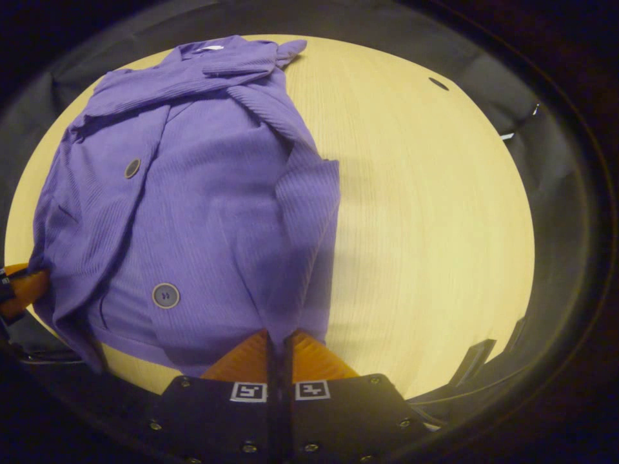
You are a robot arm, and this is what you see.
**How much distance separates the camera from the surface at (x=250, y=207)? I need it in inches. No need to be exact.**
approximately 6 inches

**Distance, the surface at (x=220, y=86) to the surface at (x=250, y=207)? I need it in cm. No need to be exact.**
approximately 16 centimetres

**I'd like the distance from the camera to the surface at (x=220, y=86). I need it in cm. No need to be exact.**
approximately 15 centimetres

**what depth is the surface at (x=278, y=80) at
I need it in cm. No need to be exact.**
approximately 18 centimetres

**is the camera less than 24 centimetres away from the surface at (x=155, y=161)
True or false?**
true

